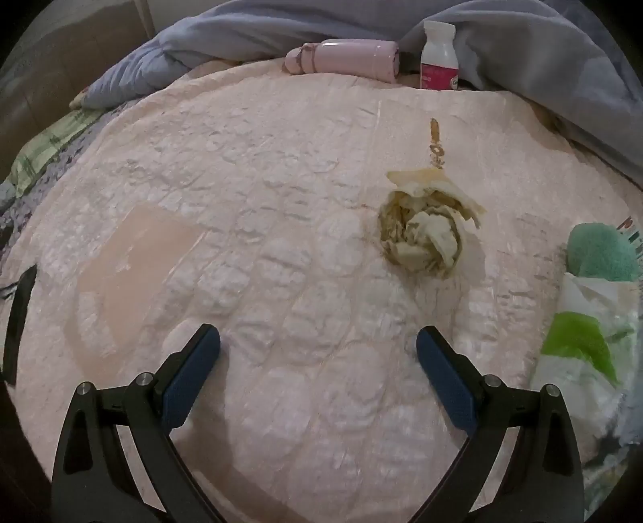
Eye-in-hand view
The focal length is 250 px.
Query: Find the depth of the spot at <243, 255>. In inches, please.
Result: Around 4.7 in.
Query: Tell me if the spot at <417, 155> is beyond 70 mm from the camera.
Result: Yes.
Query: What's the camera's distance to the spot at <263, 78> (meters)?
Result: Around 0.264 m.
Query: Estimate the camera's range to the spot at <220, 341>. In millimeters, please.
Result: Around 95 mm.
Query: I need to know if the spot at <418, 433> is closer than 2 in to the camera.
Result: No.
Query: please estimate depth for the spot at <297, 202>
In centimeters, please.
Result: Around 13.6 cm.
